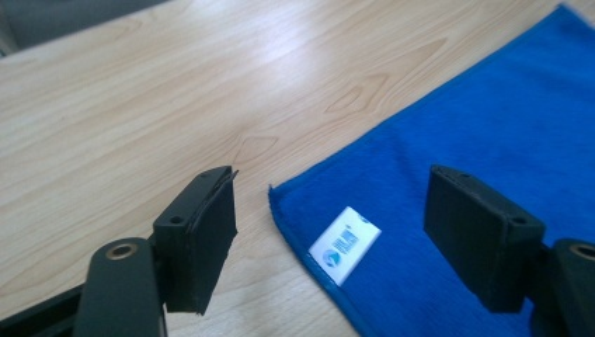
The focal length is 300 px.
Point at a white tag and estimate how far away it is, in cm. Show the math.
Pixel: (337, 250)
Edges: (324, 268), (364, 217)
Span in the image = sqrt((364 - 324)^2 + (268 - 217)^2) = 65 px
Physical span: about 3.4 cm
Distance = focal length * physical span / span in the image = 300 * 3.4 / 65 = 15.7 cm
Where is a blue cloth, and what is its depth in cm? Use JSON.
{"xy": [501, 125], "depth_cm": 19.4}
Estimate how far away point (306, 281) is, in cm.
14.2
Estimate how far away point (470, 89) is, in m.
0.213
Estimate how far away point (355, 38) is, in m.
0.246
